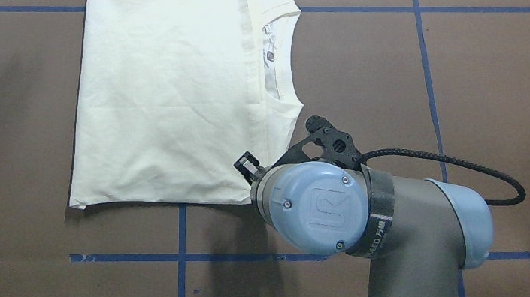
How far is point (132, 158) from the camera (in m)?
0.788
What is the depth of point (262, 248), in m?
0.763
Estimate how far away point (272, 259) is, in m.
0.760
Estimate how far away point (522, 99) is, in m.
0.852
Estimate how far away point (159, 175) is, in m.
0.786
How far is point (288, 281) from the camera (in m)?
0.749
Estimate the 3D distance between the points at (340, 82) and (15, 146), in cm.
52.6
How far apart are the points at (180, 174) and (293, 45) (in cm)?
28.6
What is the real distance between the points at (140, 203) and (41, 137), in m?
0.188
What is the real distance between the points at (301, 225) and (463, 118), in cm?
52.0
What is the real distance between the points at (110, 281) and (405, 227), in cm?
44.8
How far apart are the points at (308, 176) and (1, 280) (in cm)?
51.5
